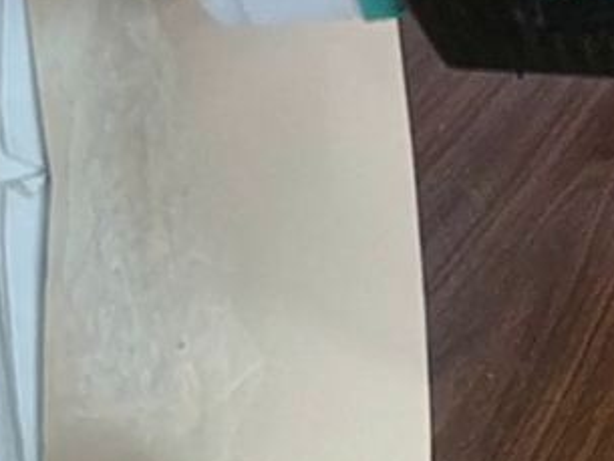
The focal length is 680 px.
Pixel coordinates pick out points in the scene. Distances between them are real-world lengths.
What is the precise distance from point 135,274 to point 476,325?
9.0cm

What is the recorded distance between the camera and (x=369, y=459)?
0.465 feet

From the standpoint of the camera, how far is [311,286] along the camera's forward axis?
13.6 centimetres

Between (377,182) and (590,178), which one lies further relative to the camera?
(590,178)

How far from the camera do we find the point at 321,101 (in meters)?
0.140

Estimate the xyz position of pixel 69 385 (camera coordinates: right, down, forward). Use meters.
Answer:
(-0.039, 0.026, 0.106)

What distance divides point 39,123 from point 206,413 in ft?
0.196

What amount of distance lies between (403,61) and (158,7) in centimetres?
6.3

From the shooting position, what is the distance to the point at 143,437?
113mm

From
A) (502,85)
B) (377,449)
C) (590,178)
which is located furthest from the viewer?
(590,178)

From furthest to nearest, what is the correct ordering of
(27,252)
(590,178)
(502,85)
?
(590,178) → (502,85) → (27,252)

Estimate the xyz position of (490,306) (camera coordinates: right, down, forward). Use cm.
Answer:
(4.7, 1.9, 16.9)

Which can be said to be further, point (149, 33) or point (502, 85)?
point (502, 85)

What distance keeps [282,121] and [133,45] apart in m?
0.034

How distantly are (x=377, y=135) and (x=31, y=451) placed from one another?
0.315 ft

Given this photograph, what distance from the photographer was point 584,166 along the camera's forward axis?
0.199 meters

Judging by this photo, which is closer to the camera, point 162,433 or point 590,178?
point 162,433

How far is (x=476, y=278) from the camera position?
166 millimetres

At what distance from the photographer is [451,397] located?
0.522ft

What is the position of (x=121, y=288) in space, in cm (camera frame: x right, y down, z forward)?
(-3.2, 1.0, 11.3)

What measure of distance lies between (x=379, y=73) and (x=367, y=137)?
0.016 meters

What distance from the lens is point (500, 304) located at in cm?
17.1

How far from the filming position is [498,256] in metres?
0.172
